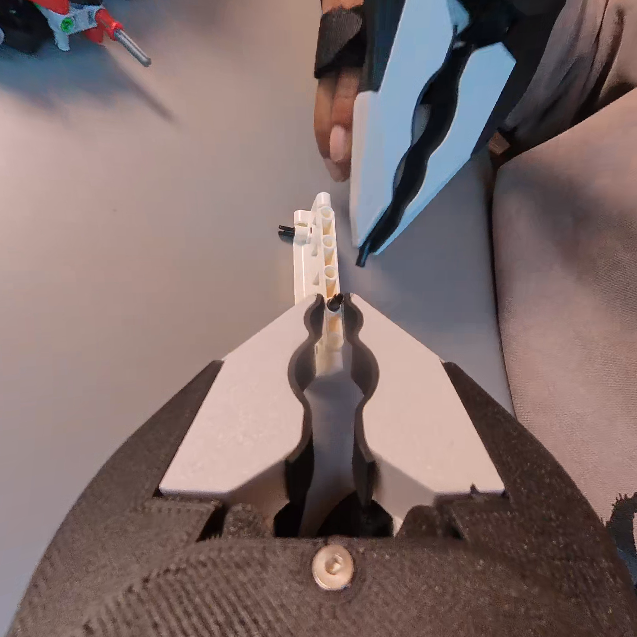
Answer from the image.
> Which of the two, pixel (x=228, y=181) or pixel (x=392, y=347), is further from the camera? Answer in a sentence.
Given pixel (x=228, y=181) and pixel (x=392, y=347), the farther one from the lens is pixel (x=228, y=181).
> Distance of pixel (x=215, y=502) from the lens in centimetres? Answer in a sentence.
The distance from the camera to pixel (x=215, y=502) is 6.3 centimeters.
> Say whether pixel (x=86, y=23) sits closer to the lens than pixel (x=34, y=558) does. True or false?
False
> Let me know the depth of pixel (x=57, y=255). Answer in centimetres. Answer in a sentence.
The distance from the camera to pixel (x=57, y=255) comes out to 13.3 centimeters.
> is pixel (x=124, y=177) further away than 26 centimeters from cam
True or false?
False
